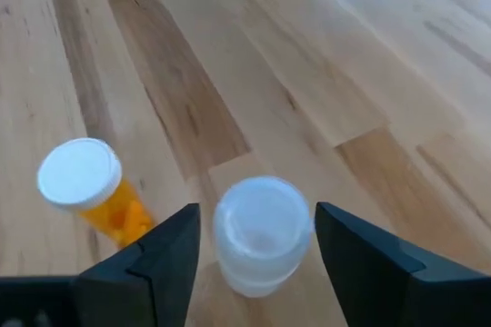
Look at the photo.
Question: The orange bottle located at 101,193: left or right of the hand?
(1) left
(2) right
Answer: 1

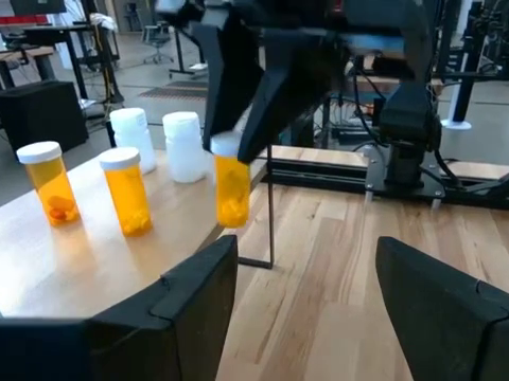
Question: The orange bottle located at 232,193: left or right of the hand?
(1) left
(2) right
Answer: 1

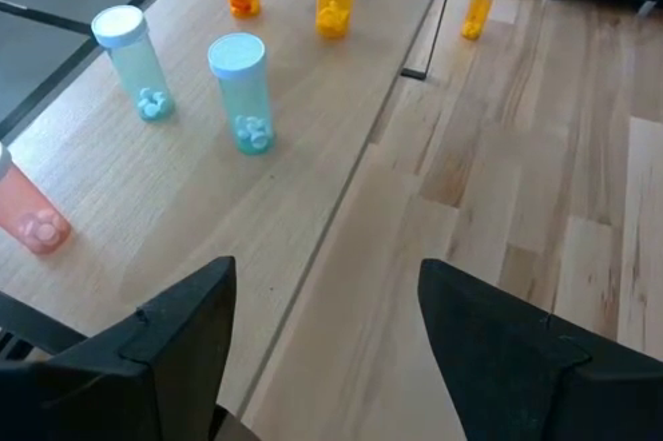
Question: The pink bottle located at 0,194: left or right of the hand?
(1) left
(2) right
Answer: 1

